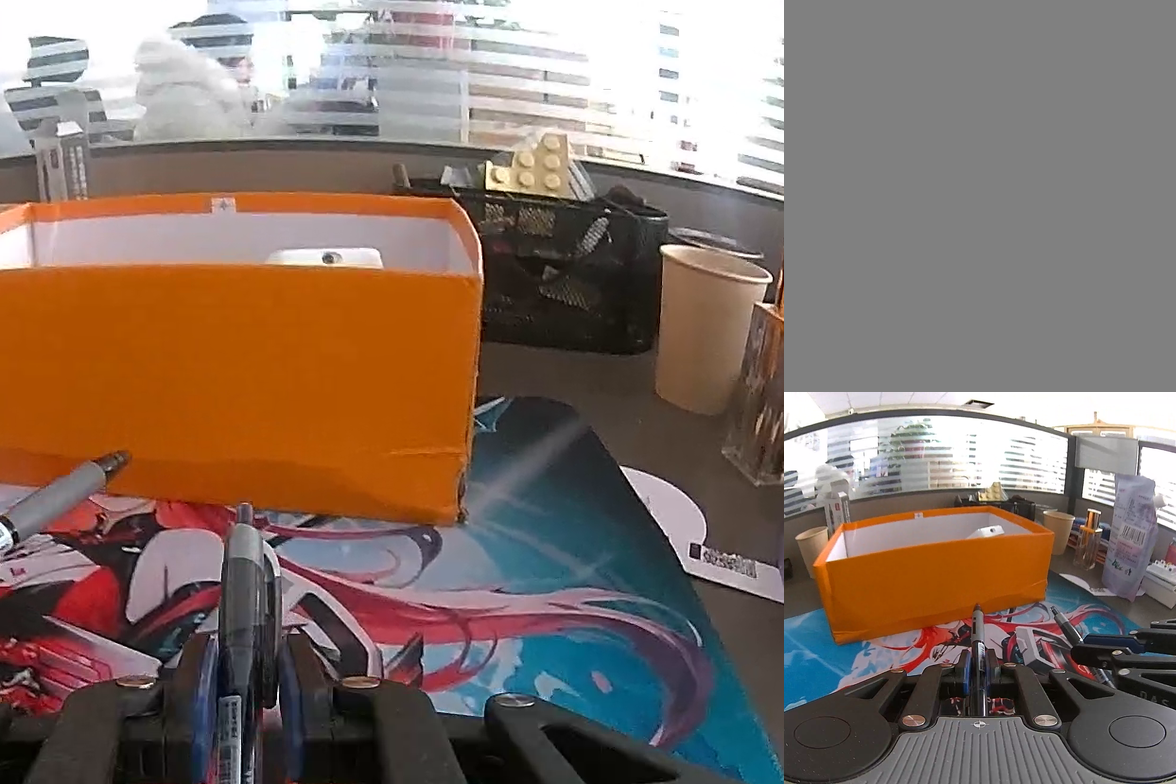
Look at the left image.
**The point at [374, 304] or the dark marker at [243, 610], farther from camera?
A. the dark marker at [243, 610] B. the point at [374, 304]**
B

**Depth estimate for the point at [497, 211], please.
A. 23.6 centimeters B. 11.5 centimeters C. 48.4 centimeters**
C

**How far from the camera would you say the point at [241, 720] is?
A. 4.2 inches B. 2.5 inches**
A

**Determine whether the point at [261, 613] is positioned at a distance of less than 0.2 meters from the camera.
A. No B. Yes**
B

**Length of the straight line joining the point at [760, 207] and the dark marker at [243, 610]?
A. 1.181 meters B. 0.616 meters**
B

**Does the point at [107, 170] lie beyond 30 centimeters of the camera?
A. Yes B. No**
A

